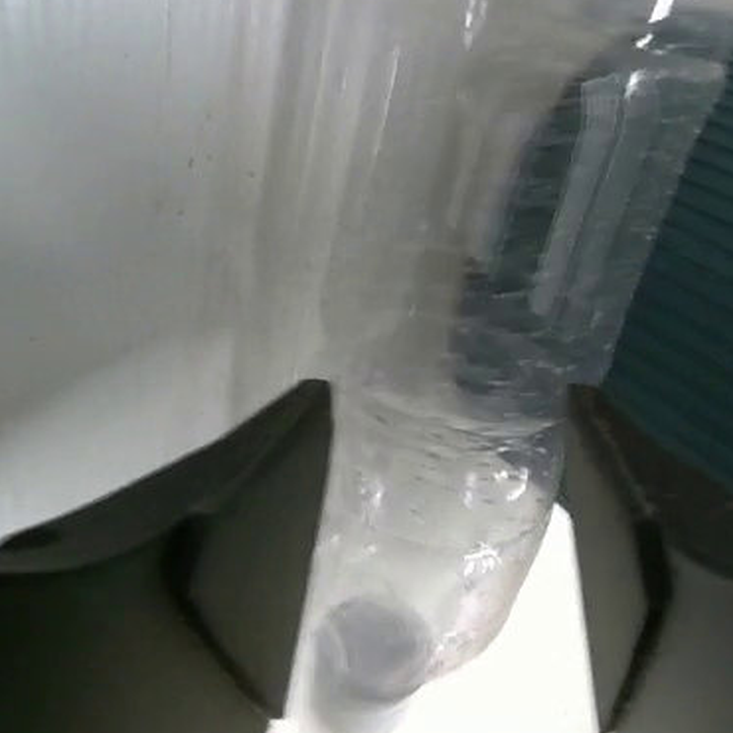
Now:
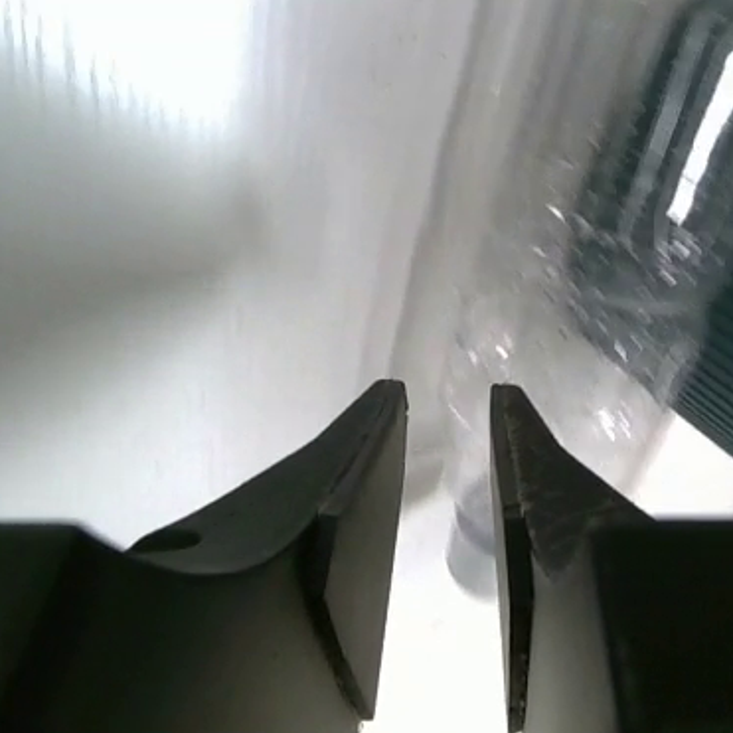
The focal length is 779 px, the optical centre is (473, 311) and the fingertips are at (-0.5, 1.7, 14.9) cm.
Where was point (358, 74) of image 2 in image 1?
[138, 205]
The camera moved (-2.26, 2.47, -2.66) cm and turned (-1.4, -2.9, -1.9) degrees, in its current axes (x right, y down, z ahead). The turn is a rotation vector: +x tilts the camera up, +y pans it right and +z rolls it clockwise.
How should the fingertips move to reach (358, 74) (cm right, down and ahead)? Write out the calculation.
Same point in image 1: (138, 205)
Lens distortion: small
Corrected for the turn = (138, 205) rotated by (1.4, 2.9, 1.9) degrees = (187, 178)
Shift in x = 187 - 358 = -171 px
Pixels from centre = 187 - 473 = -286 px
Depth = (focal length × move right - pixels from centre × move ahead) / shift = (779 × (-2.26) - (-286) × (-2.66)) / (-171) = (-1760.54 - 760.76) / (-171) = -2521.3 / (-171) = 14.7 cm
Right of the camera = (x - centre x) × depth / focal length = (358 - 473) × 14.7 / 779 = -2.2 cm
Down from the camera = (y - centre y) × depth / focal length = (74 - 311) × 14.7 / 779 = -4.5 cm
Offset = (right, down, depth) - fingertips = (-2.2, -4.5, 14.7) - (-0.5, 1.7, 14.9) = (-1.7, -6.2, -0.2) cm
Between the fingers? no
